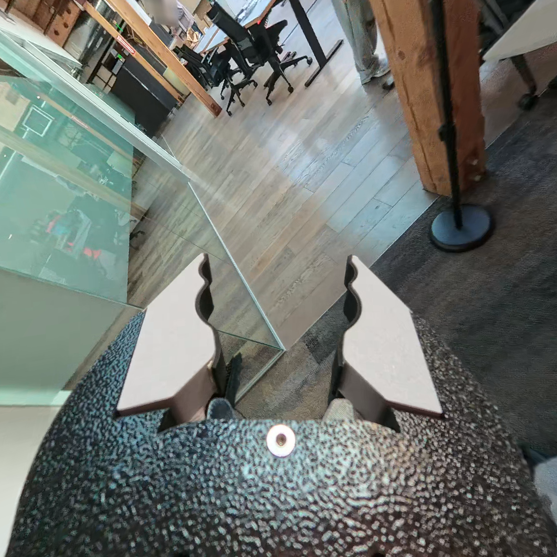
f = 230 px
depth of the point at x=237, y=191 I'd estimate 278.9 cm.
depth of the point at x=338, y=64 I'd estimate 246.0 cm.
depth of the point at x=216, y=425 I'd estimate 5.2 cm.
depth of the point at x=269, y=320 I'd estimate 165.7 cm.
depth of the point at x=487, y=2 I'd estimate 39.7 cm.
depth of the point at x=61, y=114 I'd estimate 206.0 cm.
